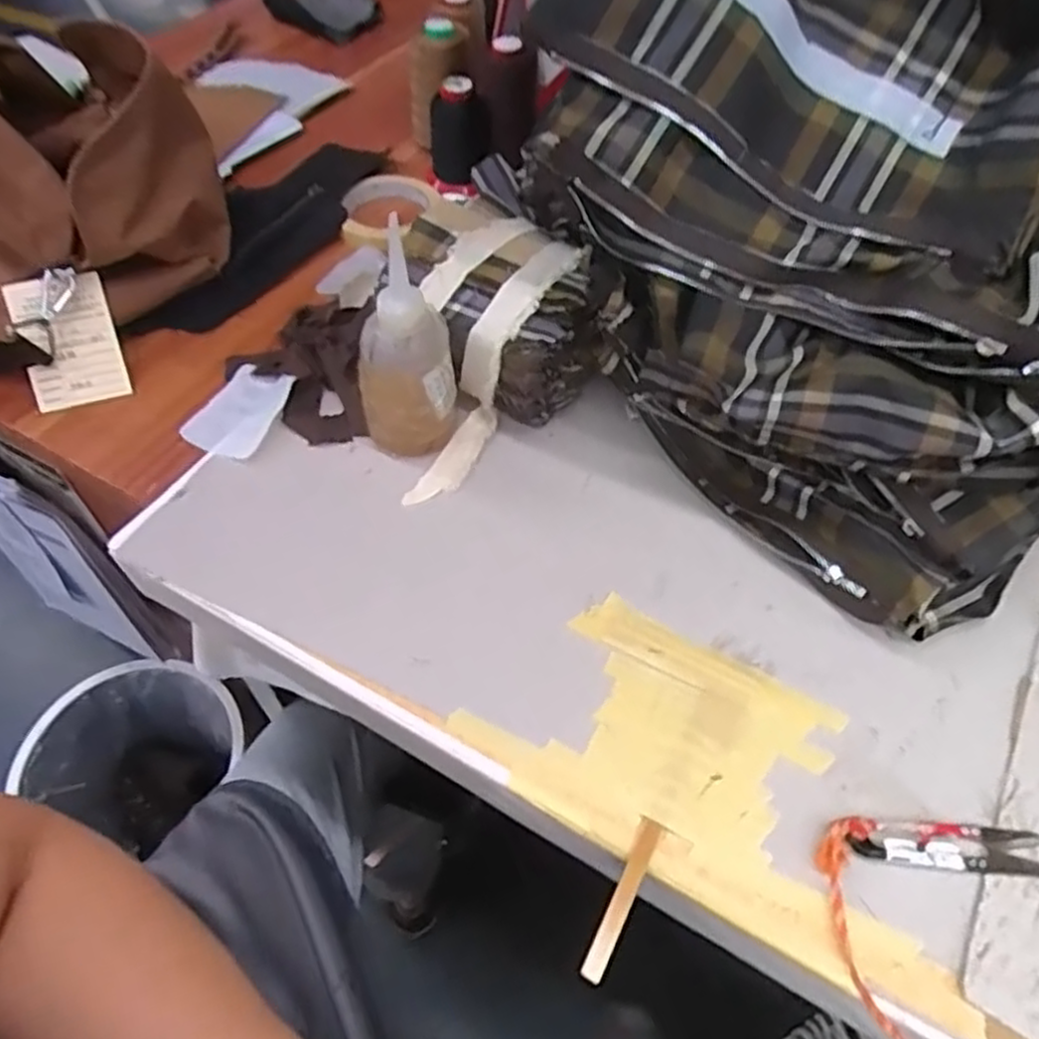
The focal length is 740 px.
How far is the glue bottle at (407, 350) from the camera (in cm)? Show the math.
Edge pixels: (392, 213), (432, 454)
Physical size ~ 16.5 cm
Size in pixels = sqrt((432 - 392)**2 + (454 - 213)**2) = 244 px
Distance from the camera = focal length * physical size / size in pixels = 740 * 16.5 / 244 = 50.0 cm
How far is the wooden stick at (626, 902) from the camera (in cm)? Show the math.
Edge pixels: (654, 821), (588, 982)
Physical size ~ 8.6 cm
Size in pixels = sqrt((654 - 588)**2 + (982 - 821)**2) = 174 px
Distance from the camera = focal length * physical size / size in pixels = 740 * 8.6 / 174 = 36.6 cm
